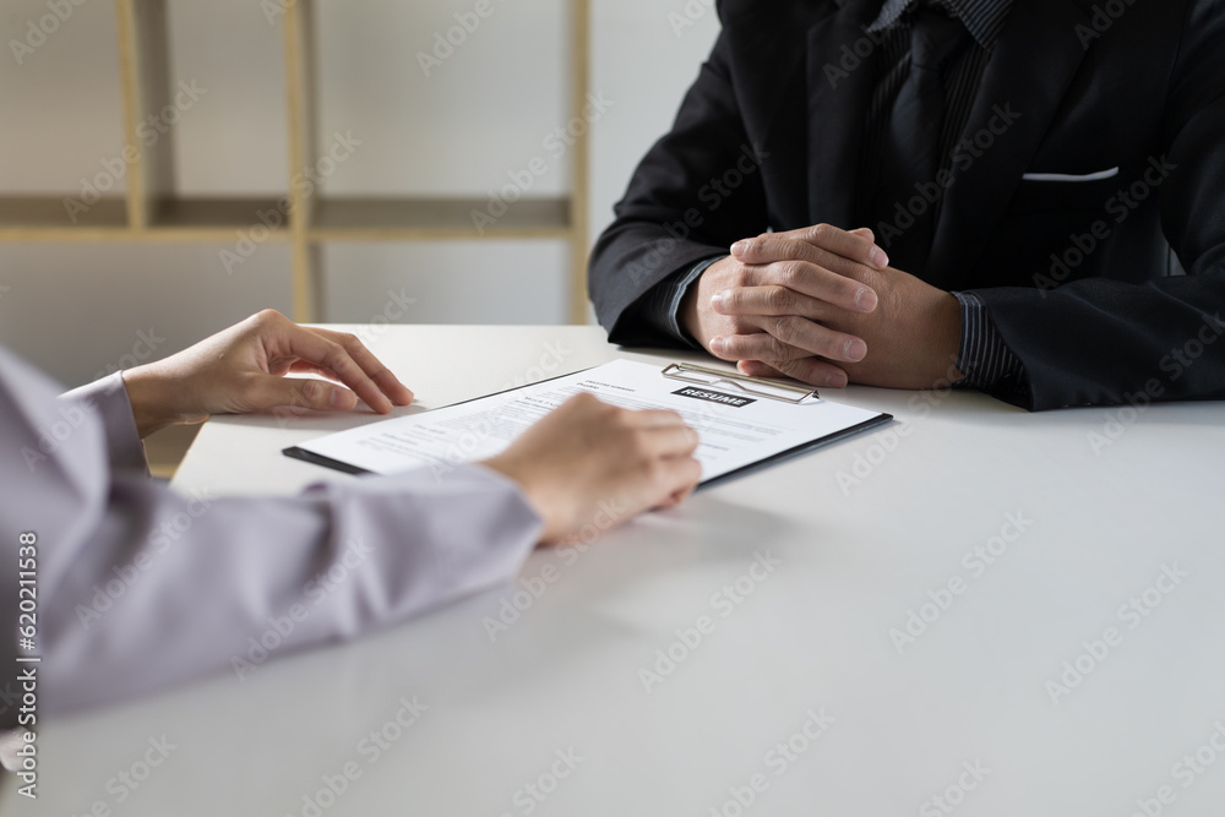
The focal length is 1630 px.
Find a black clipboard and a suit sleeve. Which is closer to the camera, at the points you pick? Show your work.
Black clipboard: at (687, 377), depth ≈ 100.5 cm
Suit sleeve: at (680, 208), depth ≈ 127.7 cm
Depths: 100.5 < 127.7
Answer: black clipboard
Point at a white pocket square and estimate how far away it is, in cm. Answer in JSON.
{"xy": [1071, 176], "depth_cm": 117.5}
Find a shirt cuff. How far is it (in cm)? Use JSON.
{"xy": [113, 420], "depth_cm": 92.2}
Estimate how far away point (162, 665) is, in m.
0.656
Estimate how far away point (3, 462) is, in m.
0.643
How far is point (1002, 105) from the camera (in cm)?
115.5
